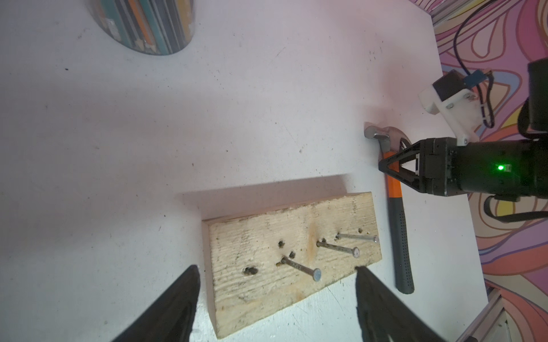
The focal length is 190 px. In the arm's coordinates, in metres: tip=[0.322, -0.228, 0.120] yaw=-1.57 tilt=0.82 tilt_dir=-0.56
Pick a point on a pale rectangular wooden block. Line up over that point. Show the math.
Pale rectangular wooden block: pixel (252, 236)
Going straight down, the gripper lands at: (232, 251)
Offset right in the picture ≈ 0.016 m
Offset up in the picture ≈ 0.009 m
Picture right, in the arm's axes = (cos(yaw), sin(yaw)) = (cos(-1.57), sin(-1.57)) = (0.001, -1.000)
Picture up, in the arm's axes = (-sin(yaw), cos(yaw)) = (1.000, 0.001)
Move = offset right * picture right + offset up * picture up = 0.016 * (0.001, -1.000) + 0.009 * (1.000, 0.001) = (0.009, -0.016) m
Goal = tip + move = (0.322, -0.228) + (0.009, -0.016) = (0.331, -0.244) m
Length of the move = sqrt(0.009^2 + (-0.016)^2) = 0.018 m
Lined up before the move (within 0.02 m)? 0.018 < 0.02, so yes
